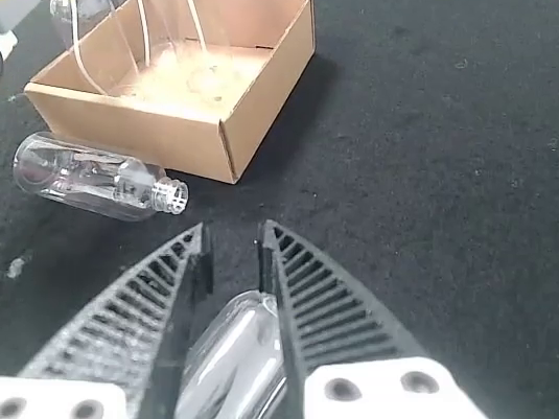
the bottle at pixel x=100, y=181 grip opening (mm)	36
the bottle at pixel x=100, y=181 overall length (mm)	107
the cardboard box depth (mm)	263
